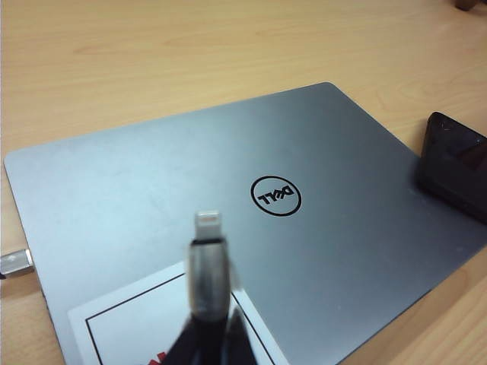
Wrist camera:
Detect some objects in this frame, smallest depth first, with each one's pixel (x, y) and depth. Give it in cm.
1. silver Dell laptop: [329, 231], 25.3 cm
2. black smartphone: [453, 165], 35.3 cm

